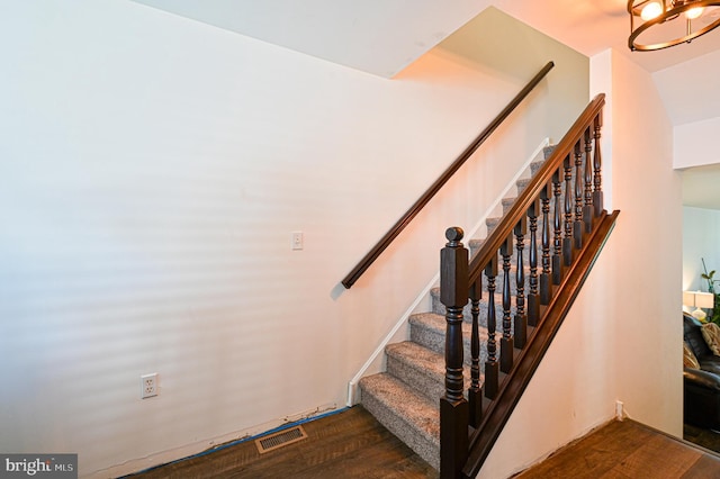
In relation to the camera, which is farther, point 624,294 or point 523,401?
point 624,294

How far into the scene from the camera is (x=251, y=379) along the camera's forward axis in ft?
5.84

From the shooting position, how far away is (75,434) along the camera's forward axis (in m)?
1.42

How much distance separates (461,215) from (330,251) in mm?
1241

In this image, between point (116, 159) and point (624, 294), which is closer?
point (116, 159)

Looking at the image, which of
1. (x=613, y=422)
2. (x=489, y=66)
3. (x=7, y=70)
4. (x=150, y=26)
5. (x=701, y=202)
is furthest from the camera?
(x=701, y=202)

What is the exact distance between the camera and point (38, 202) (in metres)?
1.35

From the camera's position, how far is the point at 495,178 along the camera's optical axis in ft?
9.43

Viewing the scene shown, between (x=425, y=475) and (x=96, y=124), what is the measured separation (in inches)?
86.3

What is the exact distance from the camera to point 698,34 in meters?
1.21

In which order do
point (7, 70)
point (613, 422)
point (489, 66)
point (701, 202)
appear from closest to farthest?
point (7, 70)
point (613, 422)
point (489, 66)
point (701, 202)

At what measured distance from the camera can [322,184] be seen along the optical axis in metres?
1.96

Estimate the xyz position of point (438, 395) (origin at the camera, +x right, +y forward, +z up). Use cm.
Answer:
(43, 175, -85)

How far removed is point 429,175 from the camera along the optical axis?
7.85 ft

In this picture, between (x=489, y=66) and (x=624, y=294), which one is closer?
(x=624, y=294)

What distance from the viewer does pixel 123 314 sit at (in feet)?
4.92

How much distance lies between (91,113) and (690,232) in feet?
26.0

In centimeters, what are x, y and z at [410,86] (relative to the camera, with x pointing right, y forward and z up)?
(36, 229, 110)

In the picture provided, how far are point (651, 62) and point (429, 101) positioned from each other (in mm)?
1388

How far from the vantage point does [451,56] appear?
2.51m

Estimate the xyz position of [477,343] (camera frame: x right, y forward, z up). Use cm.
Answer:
(51, 138, -45)

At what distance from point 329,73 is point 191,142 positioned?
919 mm

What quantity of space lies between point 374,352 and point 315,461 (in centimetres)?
74
